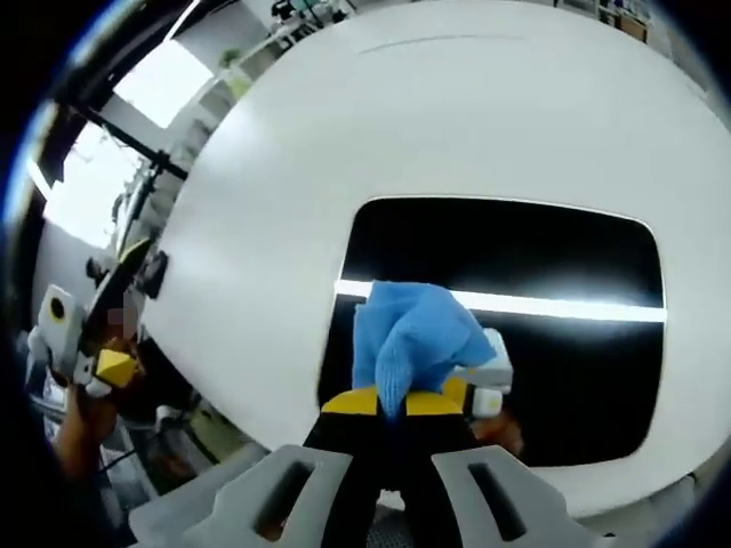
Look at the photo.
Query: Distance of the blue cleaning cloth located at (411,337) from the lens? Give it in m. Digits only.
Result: 0.10
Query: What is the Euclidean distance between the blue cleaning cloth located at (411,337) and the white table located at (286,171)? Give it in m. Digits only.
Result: 0.23
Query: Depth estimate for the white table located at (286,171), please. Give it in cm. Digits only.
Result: 23
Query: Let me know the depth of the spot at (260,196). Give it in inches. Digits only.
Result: 9
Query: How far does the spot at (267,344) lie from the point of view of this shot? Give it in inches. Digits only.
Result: 7
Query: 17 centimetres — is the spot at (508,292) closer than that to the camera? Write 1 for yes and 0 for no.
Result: 1
